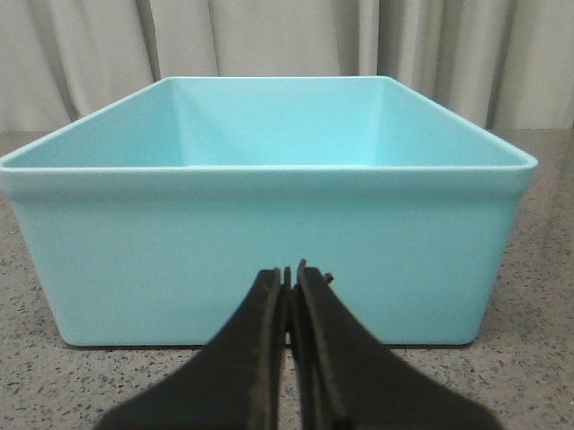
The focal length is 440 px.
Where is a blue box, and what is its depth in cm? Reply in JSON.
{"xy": [269, 251], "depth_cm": 20.4}
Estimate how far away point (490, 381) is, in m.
0.21
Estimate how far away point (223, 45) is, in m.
0.65
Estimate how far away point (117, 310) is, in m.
0.22
